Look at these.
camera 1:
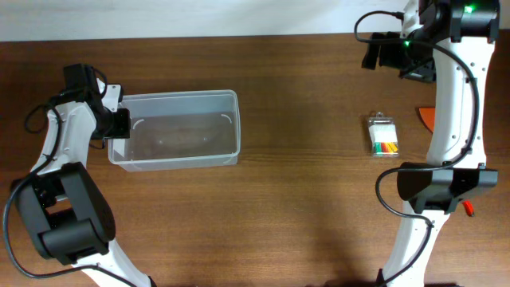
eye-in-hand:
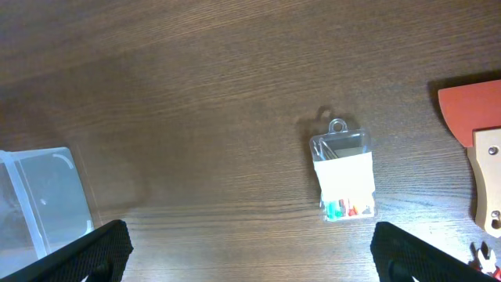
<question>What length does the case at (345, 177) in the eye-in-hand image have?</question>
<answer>About 0.125 m, I think.</answer>
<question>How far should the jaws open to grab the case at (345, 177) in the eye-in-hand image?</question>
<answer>0.066 m</answer>
